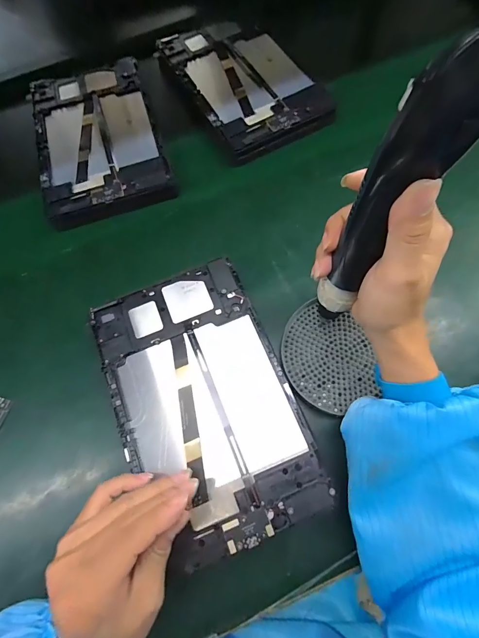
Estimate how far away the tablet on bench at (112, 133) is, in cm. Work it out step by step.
Endpoints: (74, 76), (115, 215)
Real size ≈ 18.8 cm
Size in the image = √((115 - 74)² + (215 - 76)²) = 145 px
Focal length ≈ 330 px
Distance = focal length · real size / size in the image = 330 · 18.8 / 145 = 42.8 cm
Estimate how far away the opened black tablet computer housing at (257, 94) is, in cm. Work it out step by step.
Endpoints: (157, 41), (334, 118)
Real size ≈ 25.8 cm
Size in the image = √((334 - 157)² + (118 - 41)²) = 193 px
Distance = focal length · real size / size in the image = 330 · 25.8 / 193 = 44.1 cm
